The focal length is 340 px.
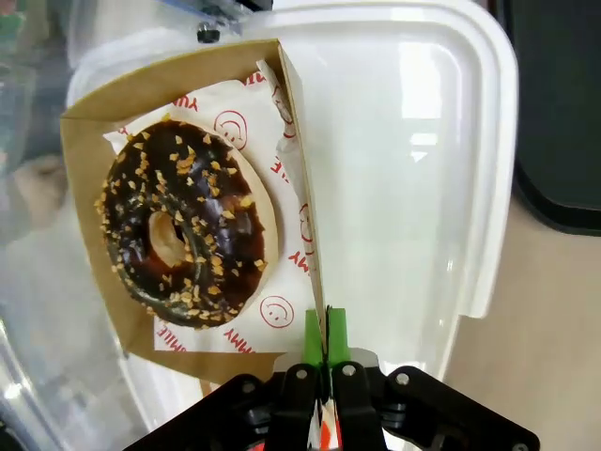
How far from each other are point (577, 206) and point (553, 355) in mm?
119

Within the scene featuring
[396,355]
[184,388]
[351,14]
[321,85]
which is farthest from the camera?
[184,388]

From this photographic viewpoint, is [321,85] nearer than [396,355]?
Yes

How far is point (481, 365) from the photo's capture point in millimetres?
222

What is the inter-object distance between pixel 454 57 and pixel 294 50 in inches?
3.60

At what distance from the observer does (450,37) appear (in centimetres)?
14.4

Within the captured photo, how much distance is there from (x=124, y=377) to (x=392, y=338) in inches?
11.24

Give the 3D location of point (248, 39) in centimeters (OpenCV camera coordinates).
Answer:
(-3.3, -11.3, 16.4)

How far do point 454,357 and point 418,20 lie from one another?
0.22 meters

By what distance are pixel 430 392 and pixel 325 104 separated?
0.16m

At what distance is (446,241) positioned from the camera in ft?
0.64

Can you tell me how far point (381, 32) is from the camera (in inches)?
6.10

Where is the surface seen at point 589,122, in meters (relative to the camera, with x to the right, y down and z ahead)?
(0.172, -0.074, 0.146)

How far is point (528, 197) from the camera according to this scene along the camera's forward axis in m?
0.17

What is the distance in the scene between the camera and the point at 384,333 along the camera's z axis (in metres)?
0.23

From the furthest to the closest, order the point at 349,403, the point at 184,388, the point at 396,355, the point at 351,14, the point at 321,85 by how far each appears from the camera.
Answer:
the point at 184,388 → the point at 396,355 → the point at 321,85 → the point at 351,14 → the point at 349,403

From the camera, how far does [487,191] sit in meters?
0.16

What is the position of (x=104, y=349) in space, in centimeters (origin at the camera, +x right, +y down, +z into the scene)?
(-21.3, 11.1, 30.1)

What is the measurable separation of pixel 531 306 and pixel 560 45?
173 millimetres

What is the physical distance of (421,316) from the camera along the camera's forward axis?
0.710ft

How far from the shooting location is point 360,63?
17.1cm

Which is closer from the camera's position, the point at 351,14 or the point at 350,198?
the point at 351,14
